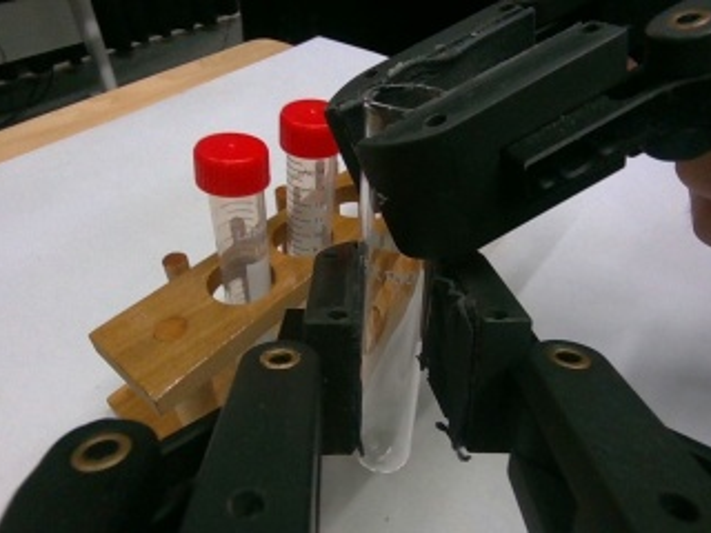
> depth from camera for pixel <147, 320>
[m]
About 0.147m
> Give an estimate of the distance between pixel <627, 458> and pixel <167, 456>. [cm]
About 5.8cm
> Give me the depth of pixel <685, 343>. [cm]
About 25.8cm
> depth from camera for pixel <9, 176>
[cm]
About 34.9cm
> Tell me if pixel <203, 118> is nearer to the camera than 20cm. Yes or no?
No
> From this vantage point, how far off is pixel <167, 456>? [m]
About 0.066m
